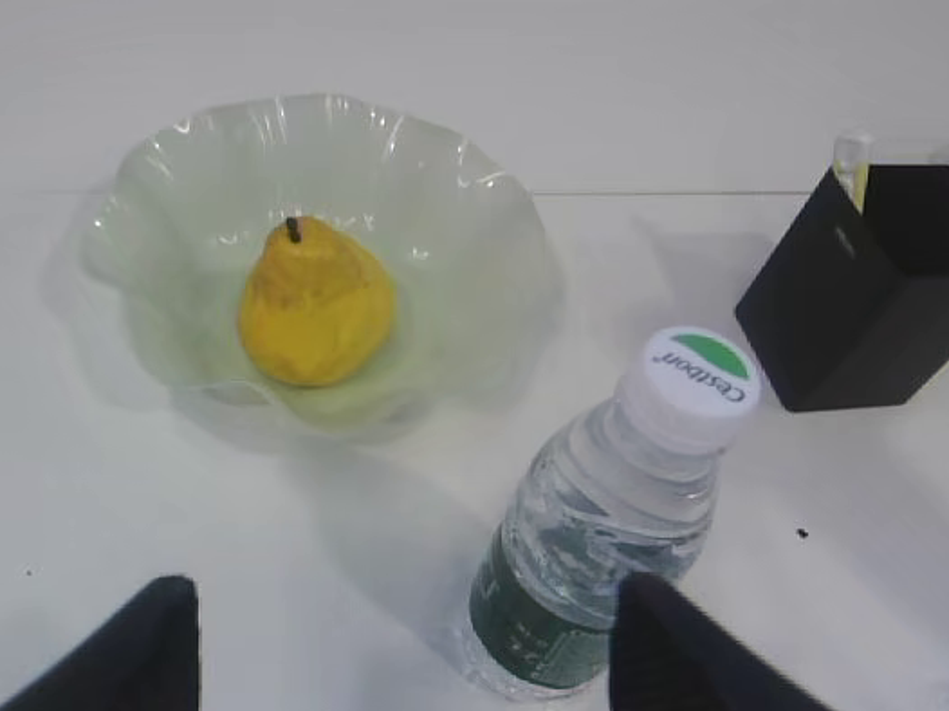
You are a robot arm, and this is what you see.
Are you pointing at the yellow pear closely enough that the miss is under 2 cm? (yes/no)
no
Are you pointing at the pale green plate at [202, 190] closely enough that the miss is under 5 cm? (yes/no)
no
Relative to my fingertips, how far to the side is the black pen holder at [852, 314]? Report lengths in cm.
right by 20.6
The black pen holder — how far ahead of the fingertips along the approach axis? Report lengths in cm. Leave out the unit.
29.7
How much reach is still needed along the approach axis to get level with the pale green plate? Report lengths in cm. Leave out the unit.
35.9
